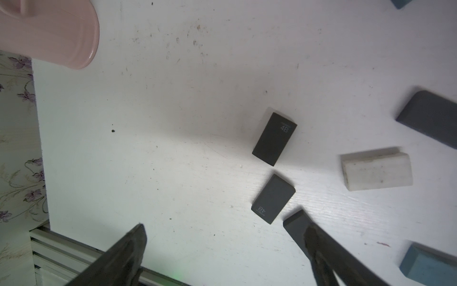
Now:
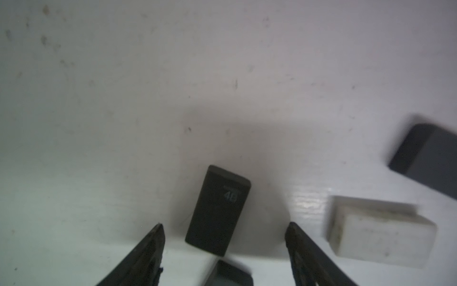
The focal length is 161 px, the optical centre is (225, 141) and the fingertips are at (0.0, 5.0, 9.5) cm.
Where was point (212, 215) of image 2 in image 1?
[271, 138]
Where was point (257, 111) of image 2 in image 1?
[308, 82]
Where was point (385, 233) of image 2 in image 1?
[374, 168]
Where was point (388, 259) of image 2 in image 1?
[384, 184]
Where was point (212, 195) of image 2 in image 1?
[273, 126]
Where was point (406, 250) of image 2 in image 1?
[394, 178]
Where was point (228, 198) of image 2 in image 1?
[282, 129]
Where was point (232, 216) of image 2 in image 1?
[283, 141]
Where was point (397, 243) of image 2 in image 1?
[385, 172]
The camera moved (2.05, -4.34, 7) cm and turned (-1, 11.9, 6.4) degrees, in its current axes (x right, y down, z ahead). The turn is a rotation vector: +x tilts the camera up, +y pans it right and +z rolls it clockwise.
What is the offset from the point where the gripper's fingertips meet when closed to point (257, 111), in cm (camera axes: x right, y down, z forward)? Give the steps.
Match in image 1: (308, 82)
Lens distortion: small, but non-square pixels can throw off triangulation
Depth: about 8.3 cm
Right of the camera = (x - centre x) * depth / focal length = (257 - 225) * 8.3 / 161 = 1.6 cm
Down from the camera = (y - centre y) * depth / focal length = (111 - 141) * 8.3 / 161 = -1.5 cm
Offset = (right, down, depth) - fingertips = (1.6, -1.5, 8.3) - (0.0, 5.0, 9.5) = (1.6, -6.5, -1.2) cm
Between the fingers? no
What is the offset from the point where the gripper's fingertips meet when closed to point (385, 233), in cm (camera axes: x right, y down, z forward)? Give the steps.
Match in image 1: (374, 168)
Lens distortion: small
Corrected for the turn = (374, 168) rotated by (1, -11.9, -6.4) degrees = (323, 149)
Parallax in y = 149 - 233 = -84 px
Pixels from centre = 149 - 141 = 8 px
Depth = (focal length * move down - pixels from centre * move ahead) / parallax = (161 * (-4.34) - 8 * 7) / (-84) = (-698.74 - 56) / (-84) = -754.74 / (-84) = 9.0 cm
Right of the camera: about 9.0 cm
Down from the camera: about 4.9 cm
Offset = (right, down, depth) - fingertips = (9.0, 4.9, 9.0) - (0.0, 5.0, 9.5) = (9.0, -0.1, -0.5) cm
Between the fingers? no
